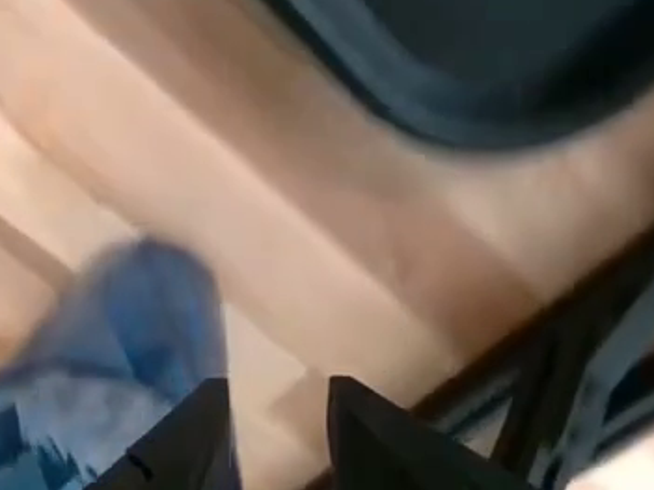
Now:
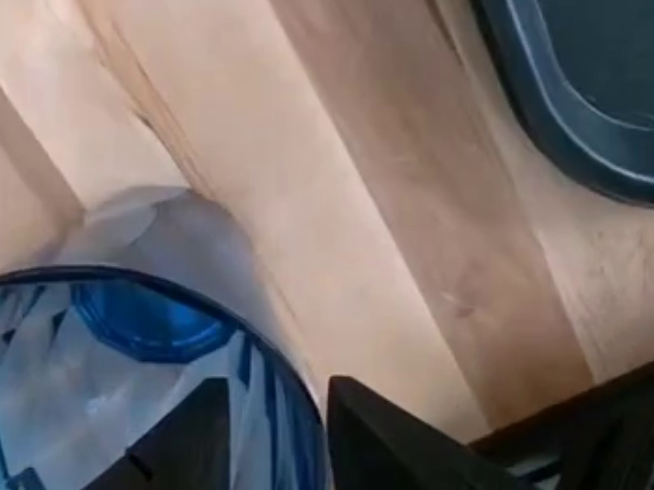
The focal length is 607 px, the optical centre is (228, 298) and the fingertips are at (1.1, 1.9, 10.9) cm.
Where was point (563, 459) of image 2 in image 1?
[520, 374]
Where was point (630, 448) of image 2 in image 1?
[569, 358]
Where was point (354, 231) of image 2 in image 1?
[288, 235]
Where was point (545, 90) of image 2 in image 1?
[375, 70]
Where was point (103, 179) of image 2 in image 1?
[79, 249]
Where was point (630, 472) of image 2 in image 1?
[569, 378]
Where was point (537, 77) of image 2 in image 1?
[362, 59]
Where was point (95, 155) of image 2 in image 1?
[70, 236]
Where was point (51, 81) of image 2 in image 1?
[20, 192]
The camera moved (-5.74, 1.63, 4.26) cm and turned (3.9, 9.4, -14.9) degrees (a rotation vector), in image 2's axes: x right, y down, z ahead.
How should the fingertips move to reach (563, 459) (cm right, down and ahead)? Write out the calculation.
In image 1: (520, 374)
Lens distortion: small
With the camera's turn undone = (520, 374) rotated by (-3.9, -9.4, 14.9) degrees = (377, 467)
Parallax in x = 377 - 563 = -186 px
Pixels from centre = 377 - 228 = 149 px
Depth = (focal length · move right - pixels from centre · move ahead) / parallax = (607 · (-5.74) - 149 · 4.26) / (-186) = (-3484.18 - 634.74) / (-186) = -4118.92 / (-186) = 22.1 cm
Right of the camera = (x - centre x) · depth / focal length = (563 - 228) · 22.1 / 607 = 12.2 cm
Down from the camera = (y - centre y) · depth / focal length = (459 - 298) · 22.1 / 607 = 5.9 cm
Offset = (right, down, depth) - fingertips = (12.2, 5.9, 22.1) - (1.1, 1.9, 10.9) = (11.1, 4.0, 11.2) cm
Is that point where the fingertips would close? no
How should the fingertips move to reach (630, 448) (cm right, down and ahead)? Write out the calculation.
In image 1: (569, 358)
Lens distortion: small
With the camera's turn undone = (569, 358) rotated by (-3.9, -9.4, 14.9) degrees = (423, 463)
Parallax in x = 423 - 630 = -207 px
Pixels from centre = 423 - 228 = 195 px
Depth = (focal length · move right - pixels from centre · move ahead) / parallax = (607 · (-5.74) - 195 · 4.26) / (-207) = (-3484.18 - 830.7) / (-207) = -4314.88 / (-207) = 20.8 cm
Right of the camera = (x - centre x) · depth / focal length = (630 - 228) · 20.8 / 607 = 13.8 cm
Down from the camera = (y - centre y) · depth / focal length = (448 - 298) · 20.8 / 607 = 5.1 cm
Offset = (right, down, depth) - fingertips = (13.8, 5.1, 20.8) - (1.1, 1.9, 10.9) = (12.7, 3.2, 9.9) cm
Is that point where the fingertips would close? no
